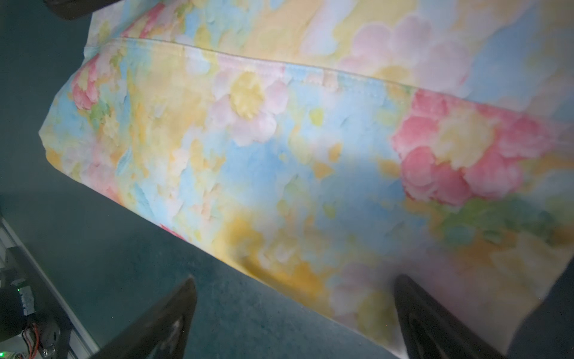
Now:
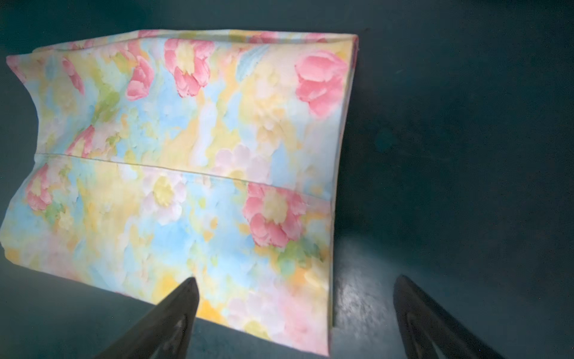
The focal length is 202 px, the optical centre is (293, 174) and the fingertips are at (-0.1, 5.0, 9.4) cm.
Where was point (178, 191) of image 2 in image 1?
[271, 96]
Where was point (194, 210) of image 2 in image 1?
[299, 128]
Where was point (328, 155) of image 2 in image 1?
out of view
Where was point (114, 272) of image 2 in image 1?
[165, 200]
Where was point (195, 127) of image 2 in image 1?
out of view
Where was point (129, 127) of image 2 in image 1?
out of view
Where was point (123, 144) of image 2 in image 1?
[195, 17]
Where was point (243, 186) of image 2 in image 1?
[403, 96]
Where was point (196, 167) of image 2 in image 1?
[312, 57]
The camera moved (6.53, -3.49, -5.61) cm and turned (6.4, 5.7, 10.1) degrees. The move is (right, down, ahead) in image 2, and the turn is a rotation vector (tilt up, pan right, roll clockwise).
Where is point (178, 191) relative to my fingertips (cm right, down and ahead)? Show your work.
Match in image 1: (271, 96)
Lens distortion: small
Without the rotation = (271, 96) rotated by (-6.4, -5.7, -10.1) degrees = (240, 126)
Parallax in y = 126 − 191 = -65 px
Pixels from centre = 126 − 174 = -48 px
Depth = (focal length × move down − pixels from centre × move ahead) / parallax = (202 × (-3.49) − (-48) × (-5.61)) / (-65) = (-704.98 − 269.28) / (-65) = -974.26 / (-65) = 15.0 cm
Right of the camera = (x − centre x) × depth / focal length = (178 − 293) × 15.0 / 202 = -8.5 cm
Down from the camera = (y − centre y) × depth / focal length = (191 − 174) × 15.0 / 202 = 1.3 cm
From the fingertips = (right, down, depth) − fingertips = (-8.5, 1.3, 15.0) − (-0.1, 5.0, 9.4) = (-8.4, -3.7, 5.6) cm
Between the fingers? no
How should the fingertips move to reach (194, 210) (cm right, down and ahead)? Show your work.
Match in image 1: (299, 128)
Lens distortion: small
Without the rotation = (299, 128) rotated by (-6.4, -5.7, -10.1) degrees = (273, 152)
Parallax in x = 273 − 194 = 79 px
Pixels from centre = 273 − 293 = -20 px
Depth = (focal length × move right − pixels from centre × move ahead) / parallax = (202 × 6.53 − (-20) × (-5.61)) / 79 = (1319.06 − 112.2) / 79 = 1206.86 / 79 = 15.3 cm
Right of the camera ≈ -7.6 cm
Down from the camera ≈ 2.5 cm
From the fingertips = (right, down, depth) − fingertips = (-7.6, 2.5, 15.3) − (-0.1, 5.0, 9.4) = (-7.5, -2.5, 5.9) cm
Between the fingers? no
